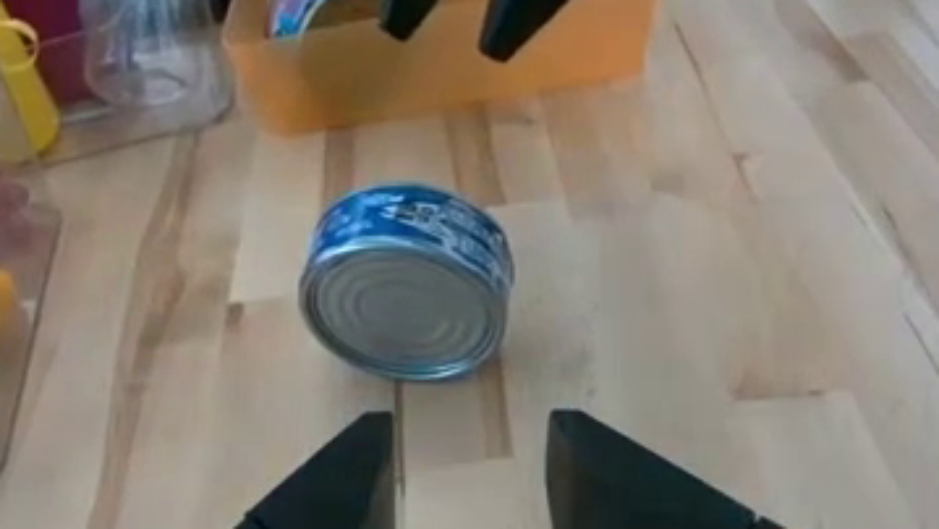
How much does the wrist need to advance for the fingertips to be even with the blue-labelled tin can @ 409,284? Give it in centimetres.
approx. 20.7 centimetres

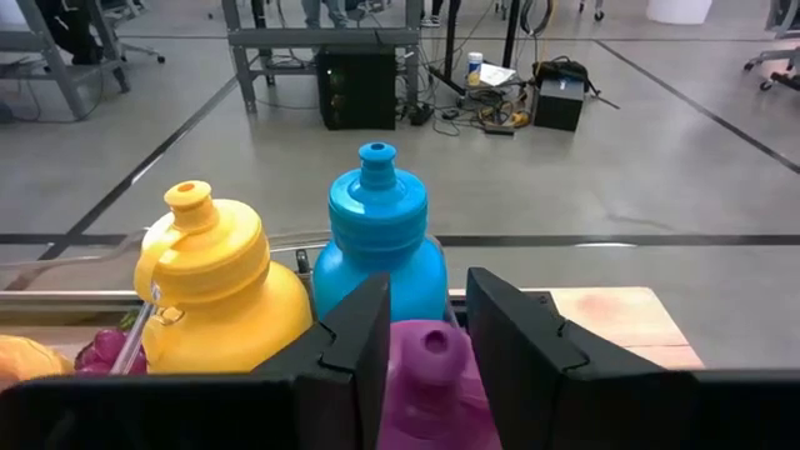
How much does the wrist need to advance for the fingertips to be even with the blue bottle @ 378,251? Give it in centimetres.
approx. 7.3 centimetres

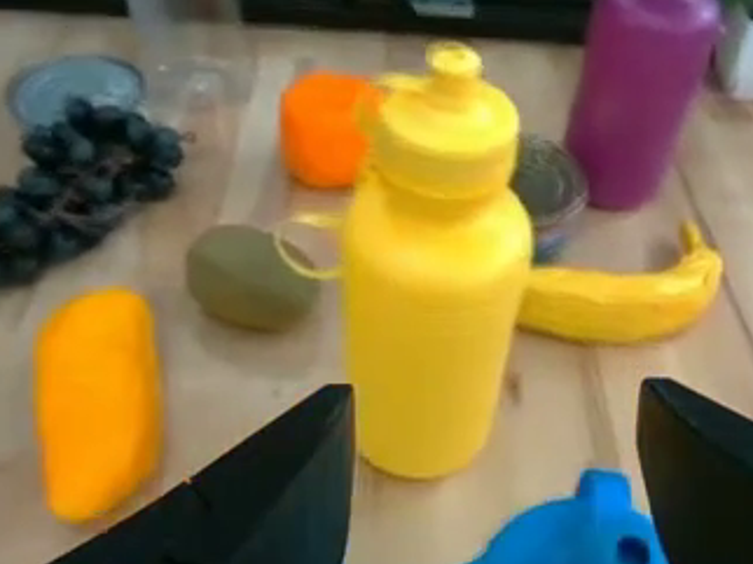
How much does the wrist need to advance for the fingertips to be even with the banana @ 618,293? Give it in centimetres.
approx. 28.1 centimetres

